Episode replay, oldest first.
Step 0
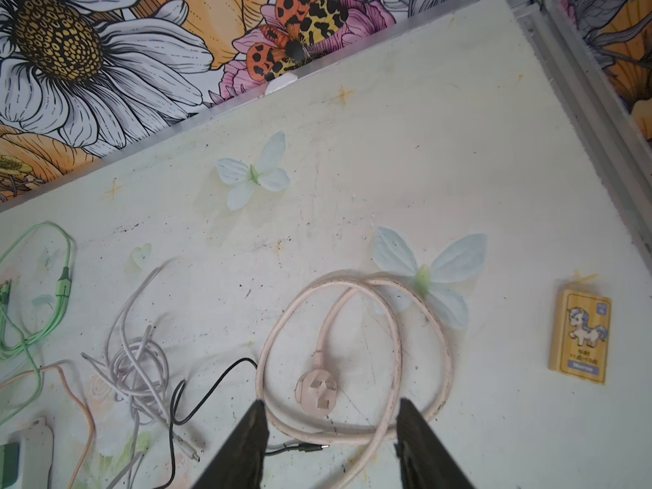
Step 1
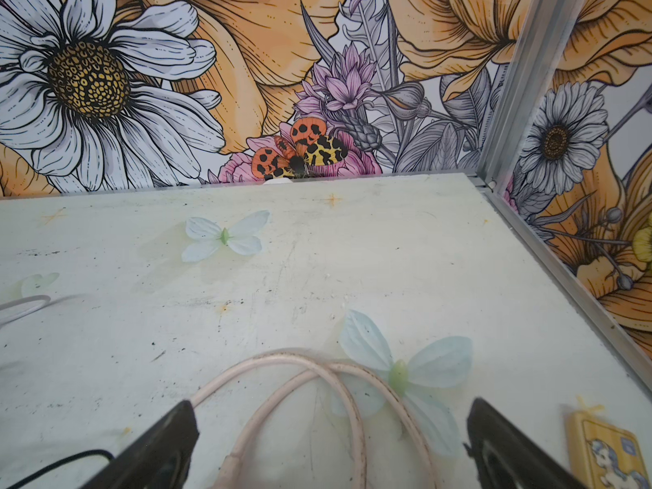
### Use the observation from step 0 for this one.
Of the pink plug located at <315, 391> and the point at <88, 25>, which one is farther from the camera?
the point at <88, 25>

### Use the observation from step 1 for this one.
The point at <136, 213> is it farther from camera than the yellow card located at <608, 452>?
yes

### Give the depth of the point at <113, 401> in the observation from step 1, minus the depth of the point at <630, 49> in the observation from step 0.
-8.1 centimetres

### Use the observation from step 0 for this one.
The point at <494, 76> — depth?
29.7 centimetres

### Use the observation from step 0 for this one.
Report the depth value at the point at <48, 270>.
43.3 centimetres

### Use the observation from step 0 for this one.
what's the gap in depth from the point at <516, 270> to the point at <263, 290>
7.0 centimetres

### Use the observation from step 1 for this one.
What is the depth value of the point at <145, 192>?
41.4 centimetres

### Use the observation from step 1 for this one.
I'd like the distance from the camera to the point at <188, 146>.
42.6 centimetres

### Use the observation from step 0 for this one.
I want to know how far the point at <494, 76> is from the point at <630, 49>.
12.4 centimetres

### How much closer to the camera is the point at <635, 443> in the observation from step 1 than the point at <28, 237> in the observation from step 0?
32.7 centimetres

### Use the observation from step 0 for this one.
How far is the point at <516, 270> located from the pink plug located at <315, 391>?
20.1 centimetres

